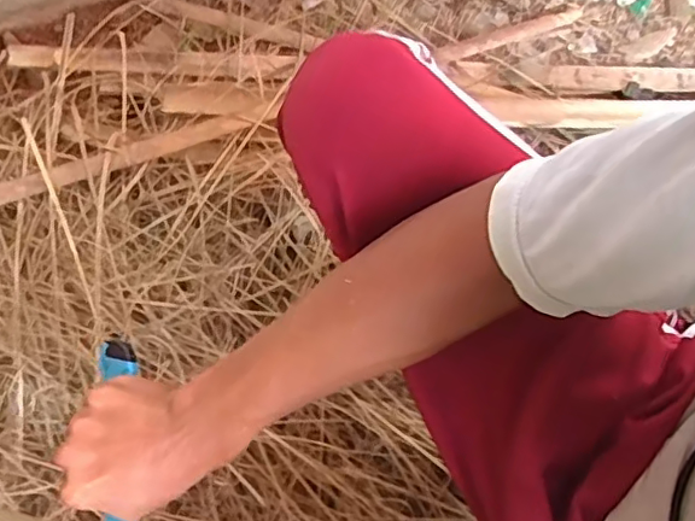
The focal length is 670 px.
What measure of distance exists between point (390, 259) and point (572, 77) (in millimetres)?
615

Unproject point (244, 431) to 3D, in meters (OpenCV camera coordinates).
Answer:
(-0.065, 0.108, 0.425)

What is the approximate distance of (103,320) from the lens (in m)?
0.716

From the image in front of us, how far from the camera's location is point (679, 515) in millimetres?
437

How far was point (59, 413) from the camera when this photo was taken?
0.741 metres

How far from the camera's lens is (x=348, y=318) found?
0.391 metres

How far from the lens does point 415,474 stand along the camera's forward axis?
2.538 feet

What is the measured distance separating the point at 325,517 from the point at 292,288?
10.04 inches

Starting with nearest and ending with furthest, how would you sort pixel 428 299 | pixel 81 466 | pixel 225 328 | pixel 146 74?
pixel 428 299
pixel 81 466
pixel 225 328
pixel 146 74

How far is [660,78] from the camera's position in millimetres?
885

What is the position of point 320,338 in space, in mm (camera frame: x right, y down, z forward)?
(-16, 46, 400)

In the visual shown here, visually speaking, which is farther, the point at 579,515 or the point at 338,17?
the point at 338,17

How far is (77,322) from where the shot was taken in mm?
718

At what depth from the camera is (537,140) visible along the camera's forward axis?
2.806 ft

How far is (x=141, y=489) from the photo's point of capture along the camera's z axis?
17.17 inches

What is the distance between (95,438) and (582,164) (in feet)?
1.114

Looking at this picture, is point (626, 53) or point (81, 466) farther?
point (626, 53)

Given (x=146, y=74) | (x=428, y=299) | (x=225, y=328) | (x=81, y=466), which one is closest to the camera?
(x=428, y=299)

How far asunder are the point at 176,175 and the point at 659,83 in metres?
0.635

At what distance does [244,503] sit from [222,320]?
0.649 ft

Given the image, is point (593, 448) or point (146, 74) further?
point (146, 74)

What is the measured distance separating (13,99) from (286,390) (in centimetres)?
65.6

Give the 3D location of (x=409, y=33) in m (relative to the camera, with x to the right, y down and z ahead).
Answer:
(0.082, -0.296, 0.884)
